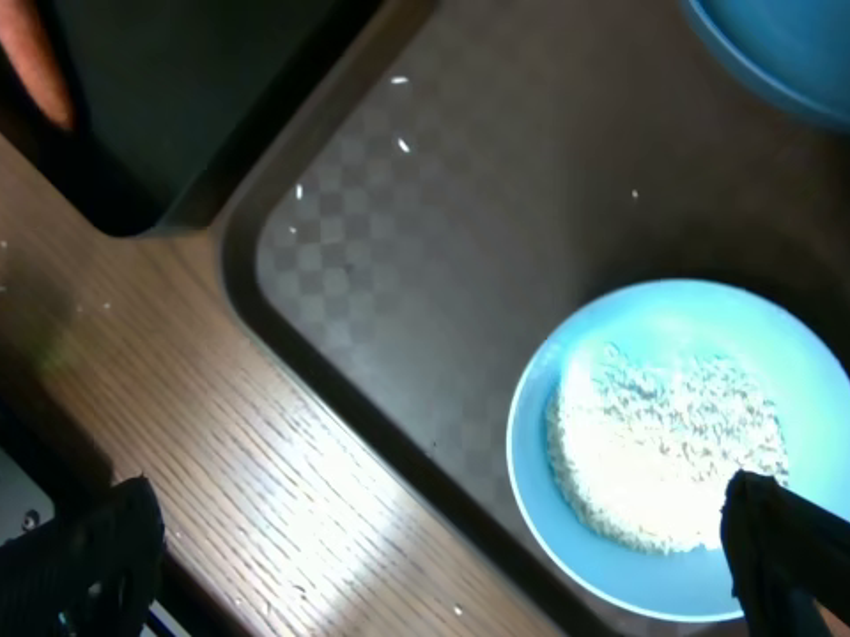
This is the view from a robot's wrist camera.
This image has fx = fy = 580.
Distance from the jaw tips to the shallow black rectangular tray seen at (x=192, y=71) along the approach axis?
Roughly 9.6 in ahead of the tips.

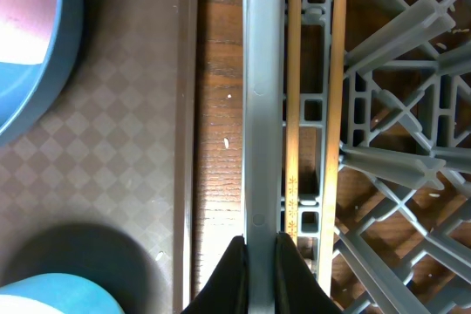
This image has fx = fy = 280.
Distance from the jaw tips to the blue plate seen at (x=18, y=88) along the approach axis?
Roughly 4.2 in ahead of the tips.

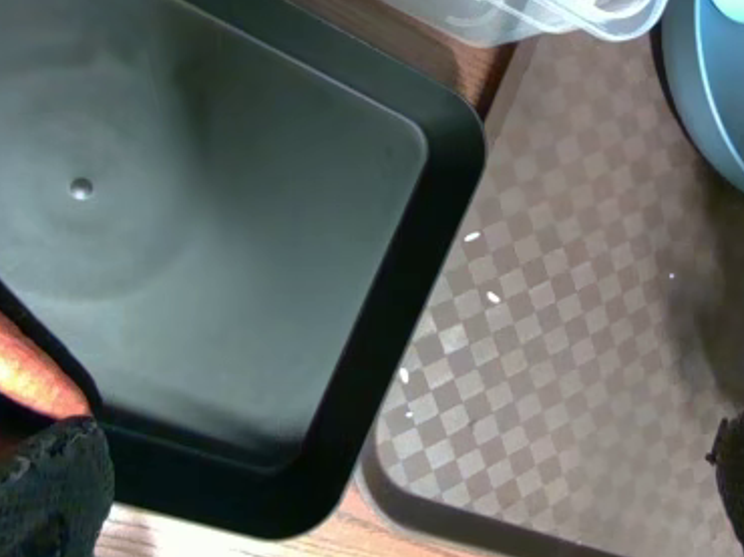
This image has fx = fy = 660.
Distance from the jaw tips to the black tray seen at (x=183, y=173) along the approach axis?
Roughly 6.8 in ahead of the tips.

